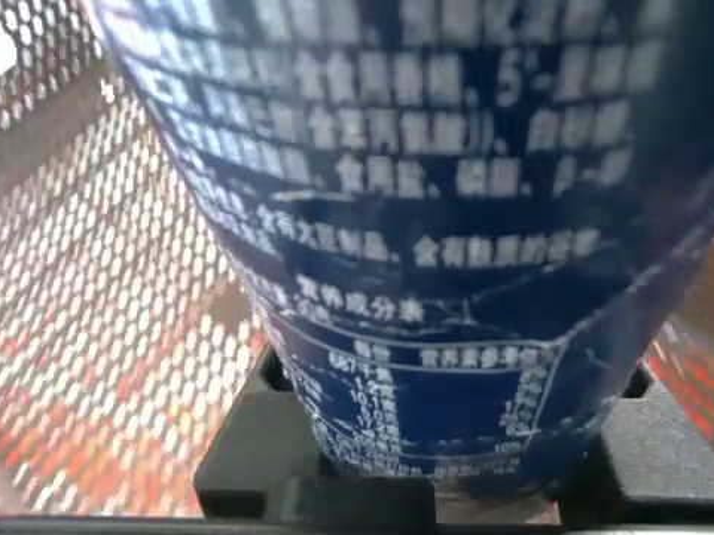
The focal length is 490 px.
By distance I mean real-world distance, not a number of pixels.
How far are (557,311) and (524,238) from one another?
0.034 feet

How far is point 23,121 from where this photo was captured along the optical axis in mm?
365

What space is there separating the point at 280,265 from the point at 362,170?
0.015 metres

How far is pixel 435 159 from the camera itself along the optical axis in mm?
35

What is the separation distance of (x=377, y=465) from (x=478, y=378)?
0.090ft

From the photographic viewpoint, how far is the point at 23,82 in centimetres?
36.6

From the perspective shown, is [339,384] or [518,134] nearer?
[518,134]

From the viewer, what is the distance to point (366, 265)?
0.043 m

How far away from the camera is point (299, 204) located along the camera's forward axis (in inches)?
1.61

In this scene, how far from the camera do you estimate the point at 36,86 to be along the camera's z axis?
367mm

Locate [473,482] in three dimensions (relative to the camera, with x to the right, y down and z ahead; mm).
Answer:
(17, 31, 69)

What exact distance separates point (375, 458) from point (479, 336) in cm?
3.2

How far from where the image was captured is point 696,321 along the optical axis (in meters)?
0.227

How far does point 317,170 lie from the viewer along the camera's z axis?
3.8 cm

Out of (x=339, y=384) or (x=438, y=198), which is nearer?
(x=438, y=198)

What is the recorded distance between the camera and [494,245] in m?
0.039

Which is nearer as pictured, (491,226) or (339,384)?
(491,226)

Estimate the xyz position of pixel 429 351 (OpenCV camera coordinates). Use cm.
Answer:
(0.7, 0.8, 4.9)

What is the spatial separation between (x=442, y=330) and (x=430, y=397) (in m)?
0.012

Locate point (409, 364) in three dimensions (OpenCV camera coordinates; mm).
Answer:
(6, 10, 51)
